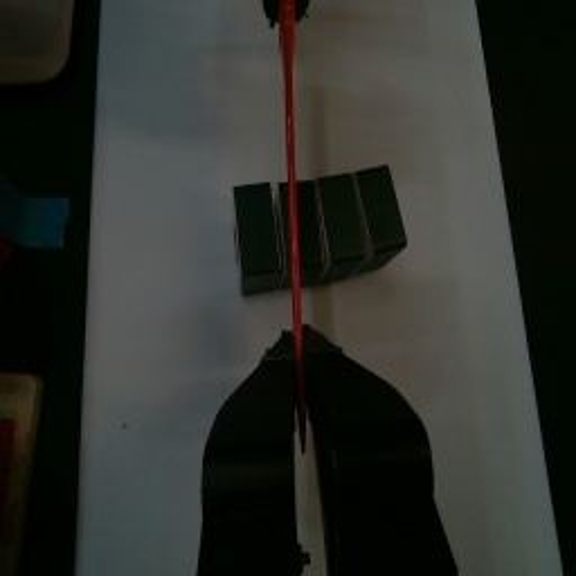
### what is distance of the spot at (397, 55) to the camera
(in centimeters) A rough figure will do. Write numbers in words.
twenty-three centimetres

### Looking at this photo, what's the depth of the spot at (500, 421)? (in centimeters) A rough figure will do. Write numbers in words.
twenty centimetres

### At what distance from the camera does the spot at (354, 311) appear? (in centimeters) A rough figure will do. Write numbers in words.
twenty centimetres

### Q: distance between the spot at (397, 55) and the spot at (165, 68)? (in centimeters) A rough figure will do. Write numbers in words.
fifteen centimetres

